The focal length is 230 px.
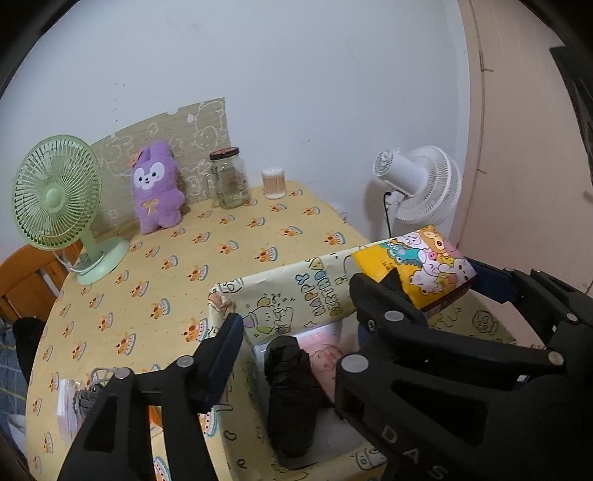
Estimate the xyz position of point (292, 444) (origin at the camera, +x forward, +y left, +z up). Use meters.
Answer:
(0.123, 0.004, -0.132)

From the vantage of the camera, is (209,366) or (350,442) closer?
(209,366)

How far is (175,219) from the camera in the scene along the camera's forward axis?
0.488 metres

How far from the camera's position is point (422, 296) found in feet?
0.341

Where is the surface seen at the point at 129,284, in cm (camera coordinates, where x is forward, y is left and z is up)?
(33.4, 31.1, -4.7)

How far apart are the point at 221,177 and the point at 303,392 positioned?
1.547 feet

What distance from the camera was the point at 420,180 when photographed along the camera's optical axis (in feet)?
1.914

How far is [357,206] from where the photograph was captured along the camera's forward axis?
2.645ft

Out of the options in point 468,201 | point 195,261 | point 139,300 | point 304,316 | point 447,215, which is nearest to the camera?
point 304,316

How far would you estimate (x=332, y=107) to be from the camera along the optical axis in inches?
22.26

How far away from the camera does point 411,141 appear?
2.354 ft

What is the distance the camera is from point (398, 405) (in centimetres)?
4.1

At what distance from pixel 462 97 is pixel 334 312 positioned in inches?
44.75

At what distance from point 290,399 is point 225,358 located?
0.094 metres

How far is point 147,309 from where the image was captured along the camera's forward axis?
28.5 centimetres

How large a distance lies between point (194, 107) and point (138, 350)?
0.555 metres

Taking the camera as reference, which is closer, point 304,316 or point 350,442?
point 350,442

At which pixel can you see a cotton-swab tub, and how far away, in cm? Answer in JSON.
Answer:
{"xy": [274, 183], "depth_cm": 53.2}

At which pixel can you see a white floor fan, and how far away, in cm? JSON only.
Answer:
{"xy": [419, 185], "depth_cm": 59.2}

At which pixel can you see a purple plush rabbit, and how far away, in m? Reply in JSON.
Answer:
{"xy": [156, 189], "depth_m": 0.439}

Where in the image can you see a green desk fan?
(59, 200)

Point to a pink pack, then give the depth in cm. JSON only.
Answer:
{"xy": [322, 355], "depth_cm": 20.1}

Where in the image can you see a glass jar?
(228, 178)
